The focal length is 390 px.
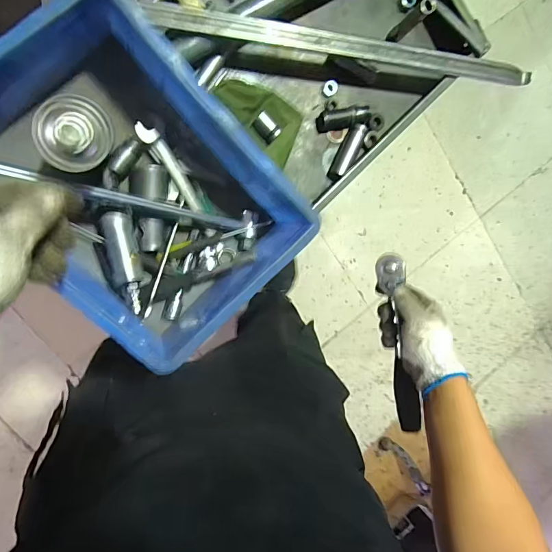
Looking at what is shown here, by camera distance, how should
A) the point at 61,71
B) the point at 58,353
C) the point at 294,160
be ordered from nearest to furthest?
the point at 61,71, the point at 294,160, the point at 58,353

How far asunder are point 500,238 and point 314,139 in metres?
1.188

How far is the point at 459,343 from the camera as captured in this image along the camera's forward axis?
1.470m

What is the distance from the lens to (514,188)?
145.0 cm

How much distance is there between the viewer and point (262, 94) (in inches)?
21.61

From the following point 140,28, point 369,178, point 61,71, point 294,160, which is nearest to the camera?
point 140,28

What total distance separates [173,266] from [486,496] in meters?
0.443

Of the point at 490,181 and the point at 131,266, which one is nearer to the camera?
the point at 131,266

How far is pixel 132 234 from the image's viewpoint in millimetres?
485

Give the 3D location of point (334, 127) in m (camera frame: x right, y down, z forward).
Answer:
(0.087, -0.222, 0.580)

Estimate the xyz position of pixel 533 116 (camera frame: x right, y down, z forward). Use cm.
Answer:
(93.3, -57.8, 141.4)

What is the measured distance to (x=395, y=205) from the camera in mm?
1402

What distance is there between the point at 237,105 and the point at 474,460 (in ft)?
1.691

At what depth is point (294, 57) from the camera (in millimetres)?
569

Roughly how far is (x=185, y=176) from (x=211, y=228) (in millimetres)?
78

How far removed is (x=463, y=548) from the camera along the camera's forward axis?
377mm

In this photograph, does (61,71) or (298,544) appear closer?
(298,544)

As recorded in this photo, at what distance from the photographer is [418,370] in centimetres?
49.5

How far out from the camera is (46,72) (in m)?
0.416

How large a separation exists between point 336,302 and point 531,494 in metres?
1.103

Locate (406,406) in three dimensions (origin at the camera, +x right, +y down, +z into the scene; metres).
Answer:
(0.177, 0.177, 0.529)

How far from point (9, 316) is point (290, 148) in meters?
0.987

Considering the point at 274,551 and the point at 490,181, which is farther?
the point at 490,181
